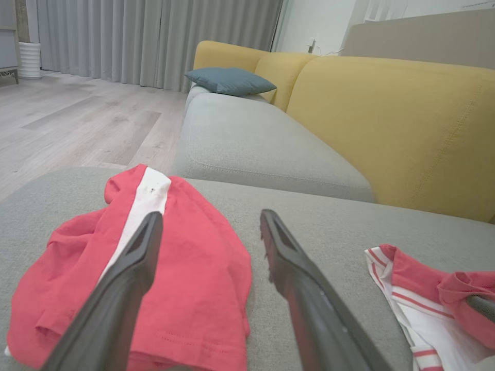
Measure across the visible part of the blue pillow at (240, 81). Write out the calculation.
True span ≈ 54.8 cm
Edges: (192, 80), (271, 83)
Span in the image = √((271 - 192)² + (83 - 80)²) = 79 px
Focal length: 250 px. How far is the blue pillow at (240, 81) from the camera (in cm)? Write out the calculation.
Depth = focal length · true span / span in the image = 250 · 54.8 / 79 = 173.4 cm
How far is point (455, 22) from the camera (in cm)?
86.8
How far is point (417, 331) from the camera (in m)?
0.218
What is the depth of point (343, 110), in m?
0.976
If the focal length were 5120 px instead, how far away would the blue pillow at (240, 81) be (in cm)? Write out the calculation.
Depth = focal length · true span / span in the image = 5120 · 54.8 / 79 = 3551.6 cm
